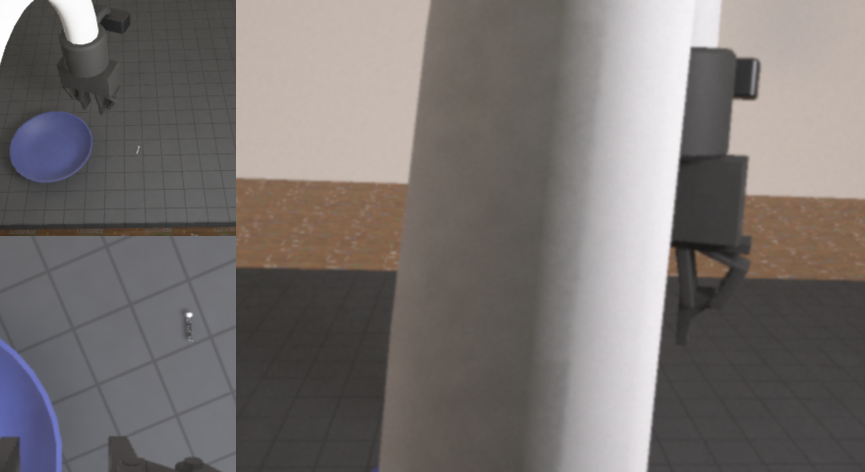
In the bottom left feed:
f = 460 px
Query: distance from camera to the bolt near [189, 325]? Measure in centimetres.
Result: 28.3 cm
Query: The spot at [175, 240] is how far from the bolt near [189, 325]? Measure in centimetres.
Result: 5.2 cm
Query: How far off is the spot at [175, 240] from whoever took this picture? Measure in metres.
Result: 0.276 m
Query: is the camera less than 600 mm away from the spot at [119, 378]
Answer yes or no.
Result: yes
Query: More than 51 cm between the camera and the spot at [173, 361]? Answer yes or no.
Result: no
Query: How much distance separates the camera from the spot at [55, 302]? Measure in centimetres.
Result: 27.8 cm
